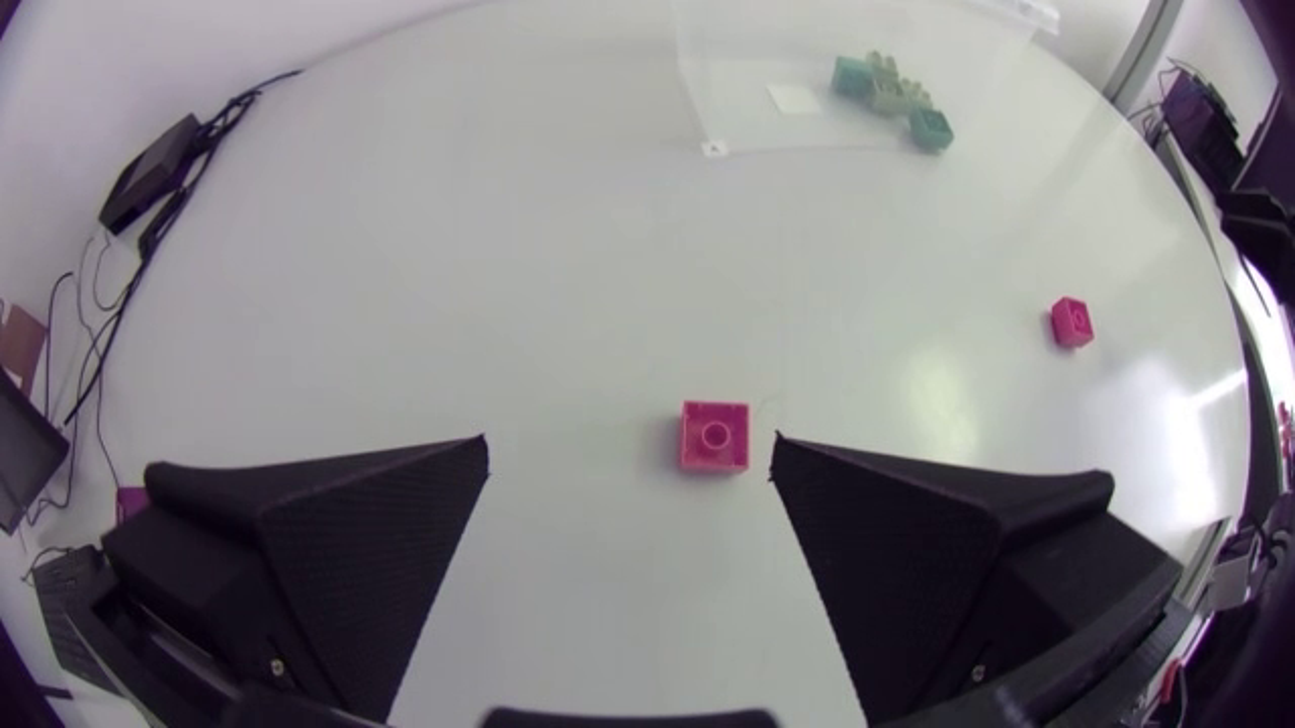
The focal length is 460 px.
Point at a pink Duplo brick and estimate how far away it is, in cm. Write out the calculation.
Location: (713, 425)
Edge pixels: (680, 436), (747, 436)
Size in pixels = 747 − 680 = 67 px
True size ≈ 3.2 cm
Distance = focal length × true size ÷ size in pixels = 460 × 3.2 ÷ 67 = 22.0 cm
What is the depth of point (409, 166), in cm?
33.0
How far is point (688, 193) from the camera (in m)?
0.30
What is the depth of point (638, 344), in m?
0.25
